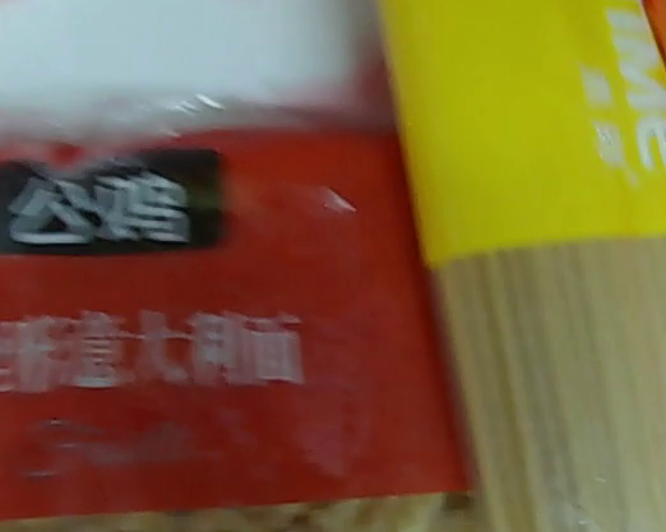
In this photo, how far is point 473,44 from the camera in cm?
17.5

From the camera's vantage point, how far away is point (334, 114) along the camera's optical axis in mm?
208

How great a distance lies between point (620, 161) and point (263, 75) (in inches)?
3.43

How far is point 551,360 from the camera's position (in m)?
0.165

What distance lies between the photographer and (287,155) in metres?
0.174

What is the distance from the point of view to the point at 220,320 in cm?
15.4

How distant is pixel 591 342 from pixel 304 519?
67 millimetres

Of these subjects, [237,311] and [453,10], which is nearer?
[237,311]

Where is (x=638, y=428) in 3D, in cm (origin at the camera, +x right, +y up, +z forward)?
(6.2, -3.3, 16.6)

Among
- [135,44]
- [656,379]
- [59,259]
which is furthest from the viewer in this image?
[135,44]

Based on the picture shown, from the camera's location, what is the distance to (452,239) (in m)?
0.169

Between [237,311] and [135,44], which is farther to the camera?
[135,44]

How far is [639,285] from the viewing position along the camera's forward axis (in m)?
0.172

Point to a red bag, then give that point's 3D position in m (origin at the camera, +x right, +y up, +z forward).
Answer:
(118, 403), at (-0.037, -0.023, 0.144)

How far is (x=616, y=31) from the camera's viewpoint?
0.606 feet

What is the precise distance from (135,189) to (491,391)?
78mm

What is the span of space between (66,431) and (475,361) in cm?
7.8

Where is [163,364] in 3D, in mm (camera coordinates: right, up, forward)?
(-30, -17, 148)
